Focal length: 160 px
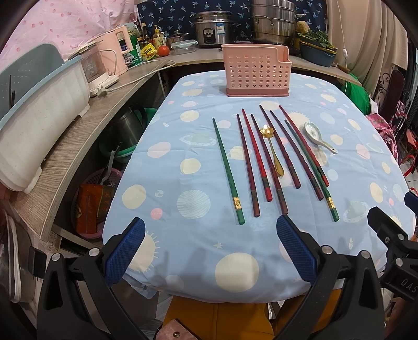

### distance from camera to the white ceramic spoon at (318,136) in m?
around 0.28 m

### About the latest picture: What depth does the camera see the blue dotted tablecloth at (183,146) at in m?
around 0.30 m

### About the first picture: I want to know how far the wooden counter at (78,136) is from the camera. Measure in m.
around 0.28 m

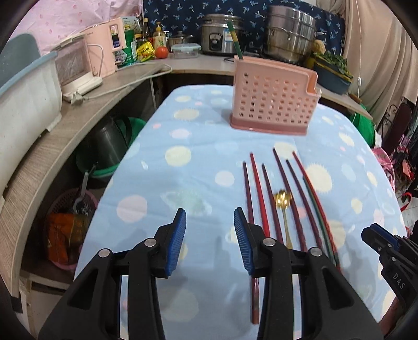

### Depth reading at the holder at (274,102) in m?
around 0.27 m

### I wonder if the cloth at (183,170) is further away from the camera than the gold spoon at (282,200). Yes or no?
yes

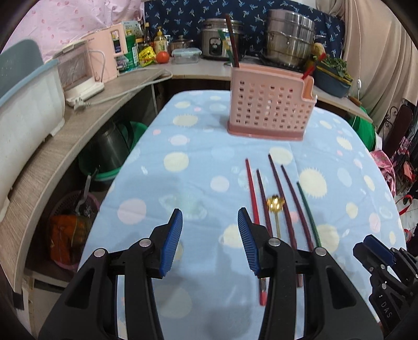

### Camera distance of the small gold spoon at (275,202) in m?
around 0.22 m

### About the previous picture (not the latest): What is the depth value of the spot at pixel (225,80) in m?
around 0.56 m

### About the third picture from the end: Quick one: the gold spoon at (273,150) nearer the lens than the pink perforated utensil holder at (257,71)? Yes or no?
yes

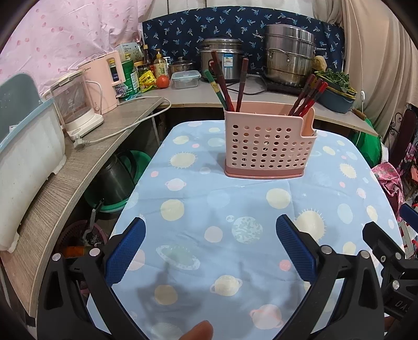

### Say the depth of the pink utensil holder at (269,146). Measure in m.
around 0.28 m

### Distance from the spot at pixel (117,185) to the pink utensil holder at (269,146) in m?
around 0.51 m

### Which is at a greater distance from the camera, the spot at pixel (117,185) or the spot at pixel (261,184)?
the spot at pixel (117,185)

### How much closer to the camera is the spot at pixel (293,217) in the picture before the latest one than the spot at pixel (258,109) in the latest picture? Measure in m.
0.08 m

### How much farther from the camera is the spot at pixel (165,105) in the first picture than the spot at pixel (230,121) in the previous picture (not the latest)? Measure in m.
0.09 m

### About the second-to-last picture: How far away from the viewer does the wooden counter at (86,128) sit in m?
around 0.26 m

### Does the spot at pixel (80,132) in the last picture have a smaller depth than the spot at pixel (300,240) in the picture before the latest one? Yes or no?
no

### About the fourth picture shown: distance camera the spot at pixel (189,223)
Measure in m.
around 0.26 m

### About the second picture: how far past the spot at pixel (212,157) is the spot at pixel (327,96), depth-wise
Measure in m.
around 0.22 m

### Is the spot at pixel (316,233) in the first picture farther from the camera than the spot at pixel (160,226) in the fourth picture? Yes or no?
no

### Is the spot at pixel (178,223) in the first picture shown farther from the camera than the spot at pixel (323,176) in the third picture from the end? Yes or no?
no

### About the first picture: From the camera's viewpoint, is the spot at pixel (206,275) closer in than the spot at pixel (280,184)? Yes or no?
yes

